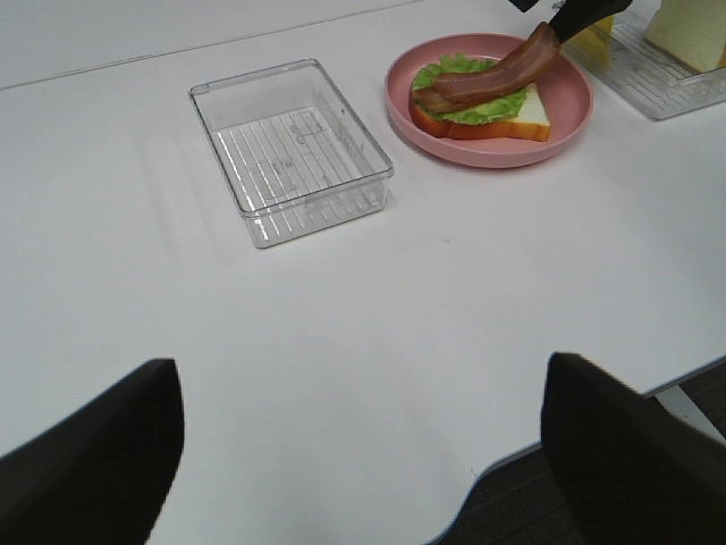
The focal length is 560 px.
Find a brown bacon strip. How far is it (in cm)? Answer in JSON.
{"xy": [455, 91], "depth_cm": 55.8}
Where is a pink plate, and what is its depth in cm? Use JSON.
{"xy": [565, 91], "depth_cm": 58.9}
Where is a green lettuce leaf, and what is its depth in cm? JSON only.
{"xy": [503, 108], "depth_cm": 55.5}
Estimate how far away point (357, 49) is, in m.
0.680
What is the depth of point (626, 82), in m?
0.602
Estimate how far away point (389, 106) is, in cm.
56.7
